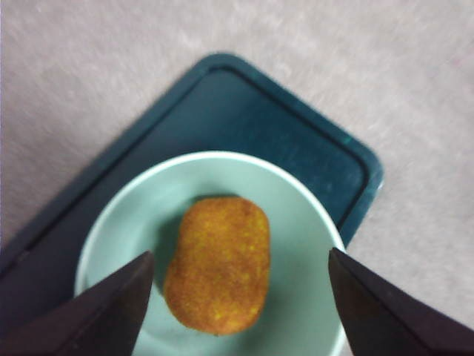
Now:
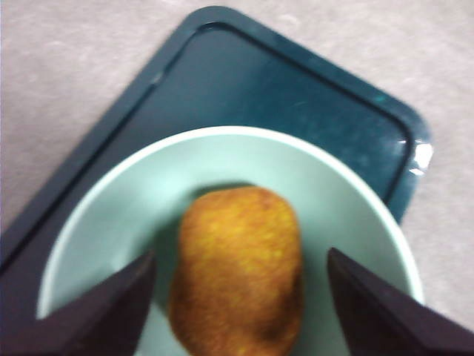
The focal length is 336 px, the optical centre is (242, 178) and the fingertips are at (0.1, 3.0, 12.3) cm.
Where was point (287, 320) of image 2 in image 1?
[254, 296]
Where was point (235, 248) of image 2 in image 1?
[220, 241]
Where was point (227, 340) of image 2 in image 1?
[208, 308]
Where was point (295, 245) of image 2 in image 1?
[265, 243]
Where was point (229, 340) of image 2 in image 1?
[209, 307]
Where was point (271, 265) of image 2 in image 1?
[246, 256]
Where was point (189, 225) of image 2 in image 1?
[189, 221]
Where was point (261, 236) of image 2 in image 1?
[240, 234]
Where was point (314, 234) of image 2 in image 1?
[281, 238]
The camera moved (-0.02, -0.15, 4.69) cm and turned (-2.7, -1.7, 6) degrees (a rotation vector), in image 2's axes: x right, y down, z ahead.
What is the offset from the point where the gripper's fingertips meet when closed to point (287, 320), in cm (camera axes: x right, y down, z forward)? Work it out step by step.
In image 1: (254, 296)
Lens distortion: small
With the camera's turn undone = (254, 296) rotated by (2.7, 1.7, -6) degrees = (275, 276)
Disparity in y = 276 − 320 = -44 px
Pixels from centre = 276 − 178 = 98 px
Depth = (focal length × move down − pixels from centre × move ahead) / disparity = (336 × (-0.15) − 98 × 4.69) / (-44) = (-50.4 − 459.62) / (-44) = -510.02 / (-44) = 11.6 cm
Right of the camera = (x − centre x) × depth / focal length = (287 − 242) × 11.6 / 336 = 1.6 cm
Down from the camera = (y − centre y) × depth / focal length = (320 − 178) × 11.6 / 336 = 4.9 cm
Offset = (right, down, depth) − fingertips = (1.6, 4.9, 11.6) − (0.1, 3.0, 12.3) = (1.5, 1.9, -0.7) cm
Between the fingers? maybe
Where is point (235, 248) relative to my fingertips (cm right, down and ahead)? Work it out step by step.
In image 1: (220, 241)
Lens distortion: small
With the camera's turn undone = (220, 241) rotated by (2.7, 1.7, -6) degrees = (236, 226)
Disparity in y = 226 − 248 = -22 px
Pixels from centre = 226 − 178 = 48 px
Depth = (focal length × move down − pixels from centre × move ahead) / disparity = (336 × (-0.15) − 48 × 4.69) / (-22) = (-50.4 − 225.12) / (-22) = -275.52 / (-22) = 12.5 cm
Right of the camera = (x − centre x) × depth / focal length = (235 − 242) × 12.5 / 336 = -0.3 cm
Down from the camera = (y − centre y) × depth / focal length = (248 − 178) × 12.5 / 336 = 2.6 cm
Offset = (right, down, depth) − fingertips = (-0.3, 2.6, 12.5) − (0.1, 3.0, 12.3) = (-0.4, -0.4, 0.2) cm
Between the fingers? yes
